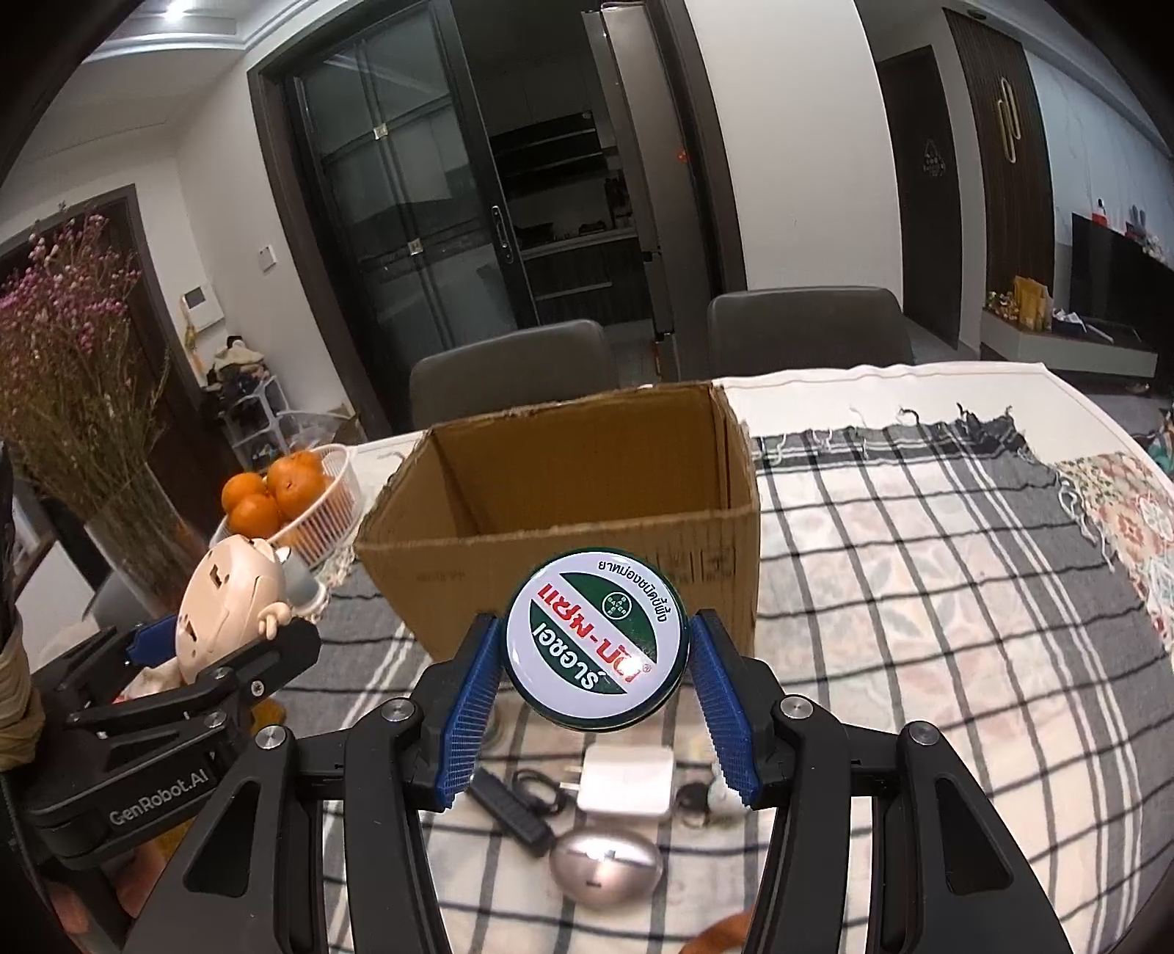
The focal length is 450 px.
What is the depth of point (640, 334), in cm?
308.0
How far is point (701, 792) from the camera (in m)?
0.225
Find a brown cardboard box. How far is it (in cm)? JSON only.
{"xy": [650, 472], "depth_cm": 35.7}
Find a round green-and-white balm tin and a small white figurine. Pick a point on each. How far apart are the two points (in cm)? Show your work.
Round green-and-white balm tin: at (596, 637), depth ≈ 10.7 cm
Small white figurine: at (234, 604), depth ≈ 11.5 cm
Difference across the image ≈ 12.2 cm
Depth difference = 11.5 - 10.7 = 0.8 cm
Distance = √(difference across the image² + depth difference²) = √(12.2² + 0.8²) = 12.2 cm
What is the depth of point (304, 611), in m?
0.430
